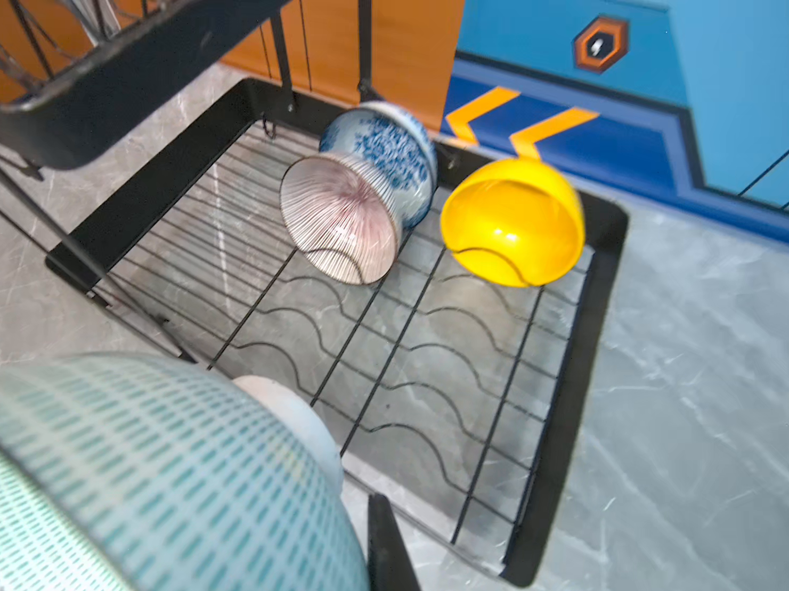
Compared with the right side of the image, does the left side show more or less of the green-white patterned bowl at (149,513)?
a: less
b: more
b

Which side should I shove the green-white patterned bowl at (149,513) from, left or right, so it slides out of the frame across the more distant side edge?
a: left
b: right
a

